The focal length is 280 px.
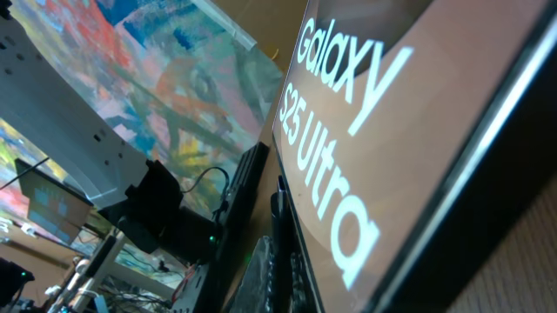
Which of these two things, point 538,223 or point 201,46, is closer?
point 538,223

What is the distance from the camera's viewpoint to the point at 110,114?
1.204 metres

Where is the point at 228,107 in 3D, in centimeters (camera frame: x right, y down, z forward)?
(-16.9, -17.0, 100.8)

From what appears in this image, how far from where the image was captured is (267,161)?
0.502m

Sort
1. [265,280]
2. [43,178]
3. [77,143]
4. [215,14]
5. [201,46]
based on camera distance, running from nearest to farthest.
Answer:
[265,280], [77,143], [215,14], [201,46], [43,178]

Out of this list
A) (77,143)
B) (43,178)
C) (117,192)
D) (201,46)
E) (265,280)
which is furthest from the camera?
(43,178)

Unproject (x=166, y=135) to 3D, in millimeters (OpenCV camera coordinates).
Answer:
(-471, -86, 1216)

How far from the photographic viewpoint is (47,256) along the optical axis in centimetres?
309.6

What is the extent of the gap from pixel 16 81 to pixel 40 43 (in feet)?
3.464

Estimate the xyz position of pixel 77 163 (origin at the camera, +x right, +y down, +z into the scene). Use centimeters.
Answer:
(-20.0, 0.8, 28.3)

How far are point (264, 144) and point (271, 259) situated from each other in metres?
0.466

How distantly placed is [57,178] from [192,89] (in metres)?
1.055

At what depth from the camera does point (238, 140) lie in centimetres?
112.2

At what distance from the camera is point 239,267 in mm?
361

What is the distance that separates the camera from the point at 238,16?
2.457 feet

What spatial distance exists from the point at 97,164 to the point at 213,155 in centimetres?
94.6

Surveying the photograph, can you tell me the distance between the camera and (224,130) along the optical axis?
110.2 centimetres

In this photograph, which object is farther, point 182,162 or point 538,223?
point 182,162

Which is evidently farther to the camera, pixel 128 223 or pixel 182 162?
pixel 182 162

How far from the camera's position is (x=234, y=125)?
1.066 m

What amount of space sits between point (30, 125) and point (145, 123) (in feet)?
3.280

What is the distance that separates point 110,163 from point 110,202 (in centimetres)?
4.4

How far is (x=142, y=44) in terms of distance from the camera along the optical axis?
90.7 centimetres
